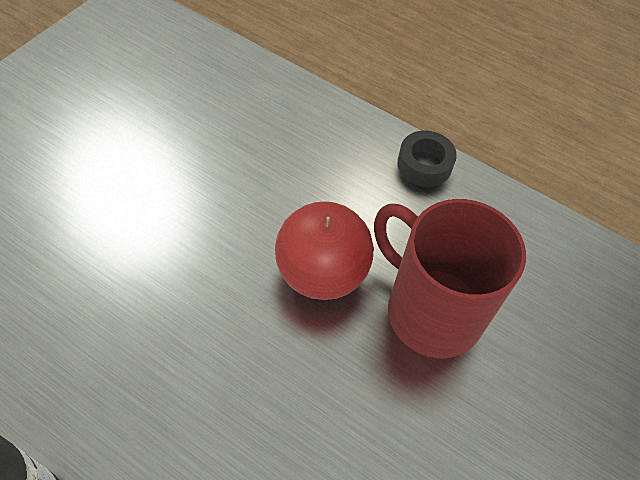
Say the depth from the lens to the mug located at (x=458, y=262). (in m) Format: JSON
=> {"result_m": 0.518}
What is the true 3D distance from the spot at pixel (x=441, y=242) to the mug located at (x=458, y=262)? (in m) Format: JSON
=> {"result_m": 0.031}
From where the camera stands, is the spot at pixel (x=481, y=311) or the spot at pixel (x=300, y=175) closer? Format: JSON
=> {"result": "spot at pixel (x=481, y=311)"}
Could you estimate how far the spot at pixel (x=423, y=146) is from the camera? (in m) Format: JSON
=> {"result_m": 0.606}
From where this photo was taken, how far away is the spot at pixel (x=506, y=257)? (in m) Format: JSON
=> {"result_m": 0.461}
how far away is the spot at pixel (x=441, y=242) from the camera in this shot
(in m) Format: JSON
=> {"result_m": 0.499}
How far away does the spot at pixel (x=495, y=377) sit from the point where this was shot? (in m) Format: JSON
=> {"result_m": 0.495}
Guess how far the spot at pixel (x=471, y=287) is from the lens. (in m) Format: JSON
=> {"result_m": 0.529}
